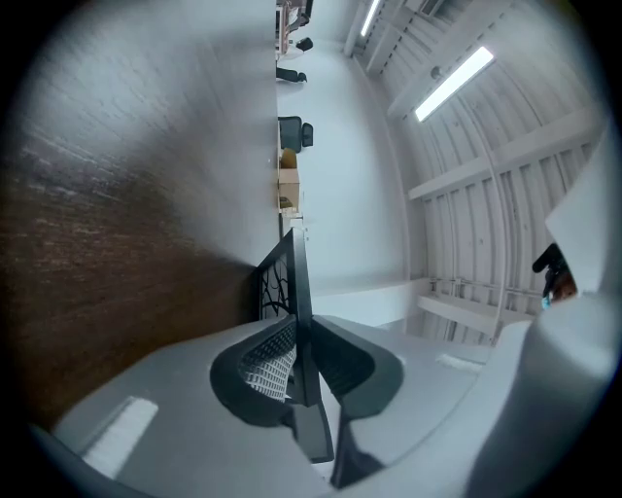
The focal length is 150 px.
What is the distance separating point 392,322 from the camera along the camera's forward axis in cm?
194.3

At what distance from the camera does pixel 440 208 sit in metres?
1.63

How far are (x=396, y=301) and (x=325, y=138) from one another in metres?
2.44

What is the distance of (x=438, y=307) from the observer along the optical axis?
54.84 inches

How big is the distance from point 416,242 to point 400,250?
1.004 feet

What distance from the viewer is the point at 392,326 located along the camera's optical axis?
1949 mm

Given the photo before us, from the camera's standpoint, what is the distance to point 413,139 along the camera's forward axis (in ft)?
5.87

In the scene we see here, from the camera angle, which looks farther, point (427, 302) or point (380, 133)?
point (380, 133)

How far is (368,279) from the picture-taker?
1901 mm

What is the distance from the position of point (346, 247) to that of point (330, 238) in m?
0.23

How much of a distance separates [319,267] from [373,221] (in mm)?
971

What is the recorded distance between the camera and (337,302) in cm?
164.8

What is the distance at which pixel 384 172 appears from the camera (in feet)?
6.23

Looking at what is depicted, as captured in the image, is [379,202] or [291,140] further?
[379,202]

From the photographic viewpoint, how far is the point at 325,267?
1.82m

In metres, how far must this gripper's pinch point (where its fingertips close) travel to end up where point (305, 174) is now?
1.91

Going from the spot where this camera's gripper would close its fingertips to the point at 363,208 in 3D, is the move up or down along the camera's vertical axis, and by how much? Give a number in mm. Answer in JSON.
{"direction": "up", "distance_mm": 571}

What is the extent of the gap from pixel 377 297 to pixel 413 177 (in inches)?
76.69

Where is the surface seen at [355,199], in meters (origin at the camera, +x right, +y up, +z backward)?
(0.595, 0.628, -1.851)

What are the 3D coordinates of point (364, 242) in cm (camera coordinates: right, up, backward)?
(72.6, 6.0, -188.1)

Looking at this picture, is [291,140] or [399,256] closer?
[291,140]

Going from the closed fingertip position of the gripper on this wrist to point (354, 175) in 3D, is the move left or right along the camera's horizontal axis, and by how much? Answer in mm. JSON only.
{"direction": "right", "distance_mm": 591}

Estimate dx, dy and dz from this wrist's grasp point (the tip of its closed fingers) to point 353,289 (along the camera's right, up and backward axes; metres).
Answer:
(0.547, -0.492, -1.708)

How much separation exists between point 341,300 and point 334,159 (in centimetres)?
182.5

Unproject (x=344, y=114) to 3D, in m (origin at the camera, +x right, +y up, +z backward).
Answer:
(0.537, 2.086, -1.807)
